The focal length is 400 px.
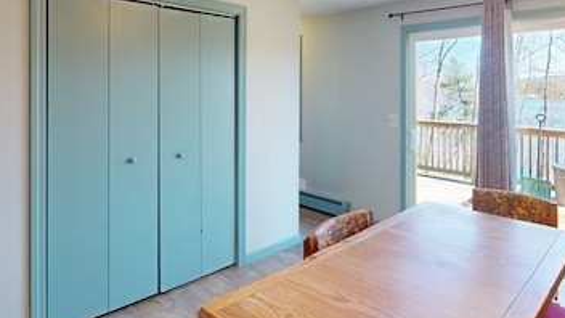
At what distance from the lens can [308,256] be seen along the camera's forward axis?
171cm

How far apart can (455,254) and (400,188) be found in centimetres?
226

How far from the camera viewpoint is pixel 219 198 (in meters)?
3.23

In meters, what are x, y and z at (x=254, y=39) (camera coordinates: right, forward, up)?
(-0.20, 3.25, 0.97)

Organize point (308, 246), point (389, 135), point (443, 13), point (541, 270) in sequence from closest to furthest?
point (541, 270), point (308, 246), point (443, 13), point (389, 135)

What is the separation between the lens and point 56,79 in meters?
2.47

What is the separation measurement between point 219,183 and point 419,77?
80.7 inches

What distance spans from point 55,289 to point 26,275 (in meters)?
0.18

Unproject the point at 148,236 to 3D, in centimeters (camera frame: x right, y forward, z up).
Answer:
(-85, 291, -51)

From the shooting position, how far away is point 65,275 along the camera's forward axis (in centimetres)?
262

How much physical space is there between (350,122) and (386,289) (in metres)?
3.05

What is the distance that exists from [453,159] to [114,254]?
10.5 feet

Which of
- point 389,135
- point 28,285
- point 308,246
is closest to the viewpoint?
point 308,246

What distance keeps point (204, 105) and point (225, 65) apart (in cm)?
35

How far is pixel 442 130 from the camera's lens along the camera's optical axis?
4.03 metres

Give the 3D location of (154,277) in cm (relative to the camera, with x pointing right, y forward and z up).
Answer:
(-82, 297, -79)

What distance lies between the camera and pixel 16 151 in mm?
2410

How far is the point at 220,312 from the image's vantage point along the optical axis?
49.7 inches

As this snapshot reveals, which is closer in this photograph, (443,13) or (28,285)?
(28,285)

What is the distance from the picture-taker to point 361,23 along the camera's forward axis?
12.9ft

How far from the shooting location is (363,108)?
13.2ft

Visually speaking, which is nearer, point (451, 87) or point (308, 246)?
point (308, 246)

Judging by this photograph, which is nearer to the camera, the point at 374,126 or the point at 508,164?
the point at 508,164
